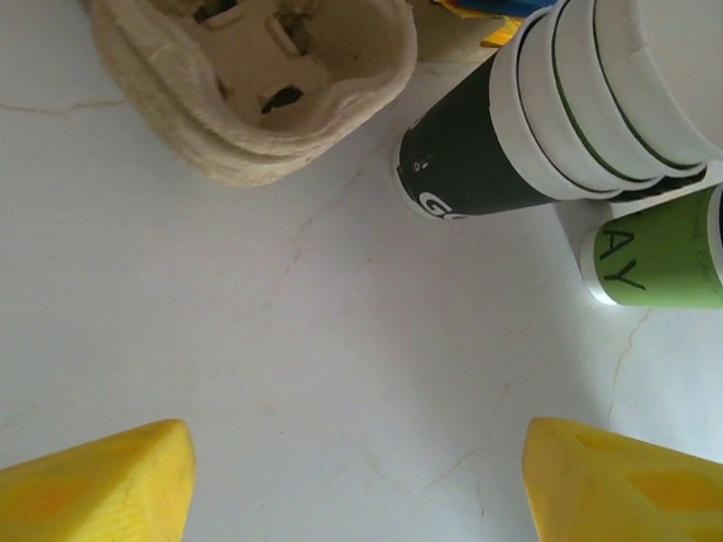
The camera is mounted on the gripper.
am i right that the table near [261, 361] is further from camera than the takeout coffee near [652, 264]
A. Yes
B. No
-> B
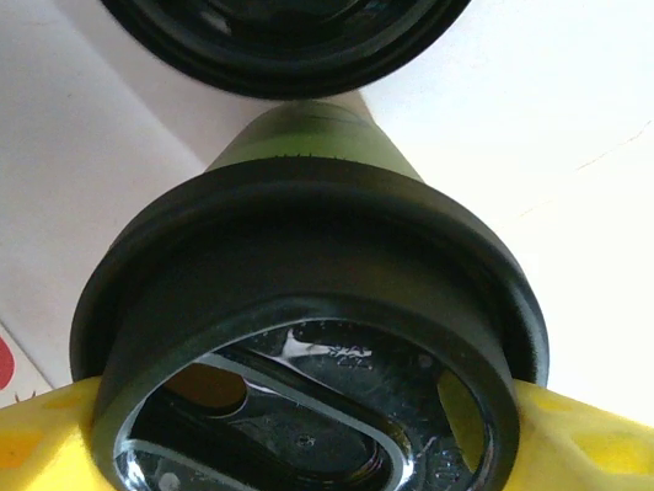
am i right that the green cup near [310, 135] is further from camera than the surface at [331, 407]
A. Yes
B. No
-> A
